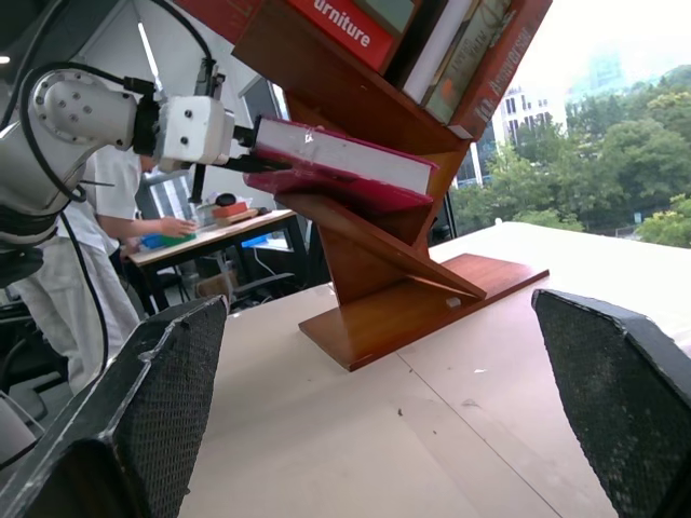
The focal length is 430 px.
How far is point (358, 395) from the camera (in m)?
0.391
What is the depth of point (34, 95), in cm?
32.5
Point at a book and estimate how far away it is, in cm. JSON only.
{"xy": [373, 178], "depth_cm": 37.2}
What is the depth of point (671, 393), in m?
0.061
